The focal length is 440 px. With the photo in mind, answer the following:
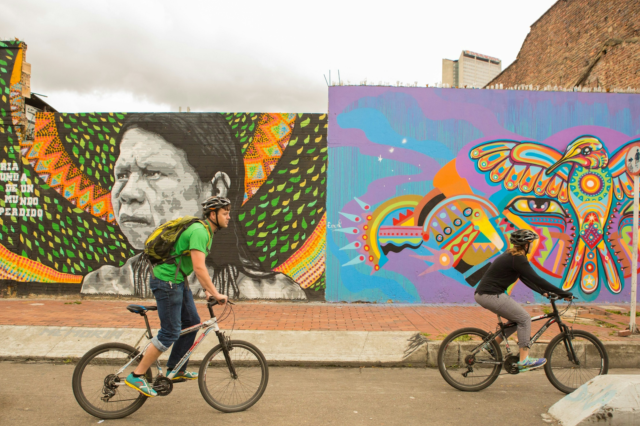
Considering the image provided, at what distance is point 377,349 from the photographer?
19.1 feet

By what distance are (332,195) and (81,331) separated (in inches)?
196

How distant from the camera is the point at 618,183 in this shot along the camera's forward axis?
8.94m

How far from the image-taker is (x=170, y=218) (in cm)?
887

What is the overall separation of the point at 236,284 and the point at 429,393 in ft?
16.9

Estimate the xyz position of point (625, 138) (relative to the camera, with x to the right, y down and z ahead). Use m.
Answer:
(6.16, -1.49, 9.08)

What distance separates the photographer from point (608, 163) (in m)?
8.98

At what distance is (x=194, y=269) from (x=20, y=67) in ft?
26.7

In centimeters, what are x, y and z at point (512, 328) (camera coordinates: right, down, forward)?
(206, 124, 474)

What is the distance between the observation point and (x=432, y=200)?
885 centimetres

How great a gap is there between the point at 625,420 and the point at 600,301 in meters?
6.22

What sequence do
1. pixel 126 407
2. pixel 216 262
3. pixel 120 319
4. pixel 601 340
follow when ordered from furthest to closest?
pixel 216 262
pixel 120 319
pixel 601 340
pixel 126 407

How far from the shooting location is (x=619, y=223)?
8.92m

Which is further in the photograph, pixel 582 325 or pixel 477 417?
pixel 582 325

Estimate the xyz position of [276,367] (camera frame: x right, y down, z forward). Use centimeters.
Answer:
(-54, 192, 545)

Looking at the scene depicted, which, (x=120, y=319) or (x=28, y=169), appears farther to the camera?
(x=28, y=169)

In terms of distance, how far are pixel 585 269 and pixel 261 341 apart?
6.78 metres

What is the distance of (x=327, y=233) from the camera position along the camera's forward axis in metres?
8.88

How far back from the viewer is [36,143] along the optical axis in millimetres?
8996

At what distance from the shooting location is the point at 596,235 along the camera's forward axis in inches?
350

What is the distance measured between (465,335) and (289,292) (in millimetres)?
4666

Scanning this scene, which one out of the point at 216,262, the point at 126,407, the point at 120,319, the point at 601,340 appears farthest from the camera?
the point at 216,262
